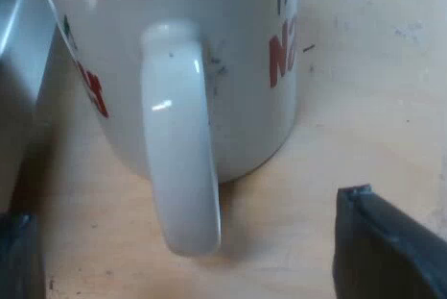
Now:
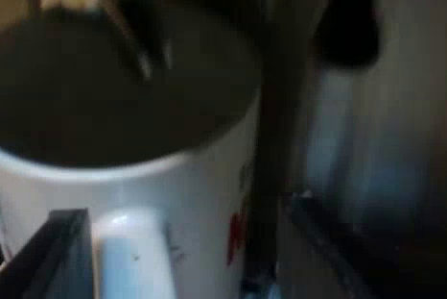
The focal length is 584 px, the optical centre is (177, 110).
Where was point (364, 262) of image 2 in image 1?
on the gripper
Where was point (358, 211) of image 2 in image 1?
out of view
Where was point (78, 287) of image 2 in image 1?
on the gripper
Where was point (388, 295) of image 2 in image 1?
on the gripper
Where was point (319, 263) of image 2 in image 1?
on the gripper
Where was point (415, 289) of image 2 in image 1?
on the gripper
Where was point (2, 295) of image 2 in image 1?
on the gripper
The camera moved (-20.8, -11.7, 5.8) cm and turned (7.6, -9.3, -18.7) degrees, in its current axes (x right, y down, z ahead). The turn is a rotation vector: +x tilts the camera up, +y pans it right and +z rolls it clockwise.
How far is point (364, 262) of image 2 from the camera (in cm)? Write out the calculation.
Match in image 1: it moves with the camera, so can't triangulate
Estimated depth ~ 9.0 cm
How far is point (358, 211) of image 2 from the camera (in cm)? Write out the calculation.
Match in image 1: out of view, so can't triangulate
Estimated depth ~ 22.0 cm
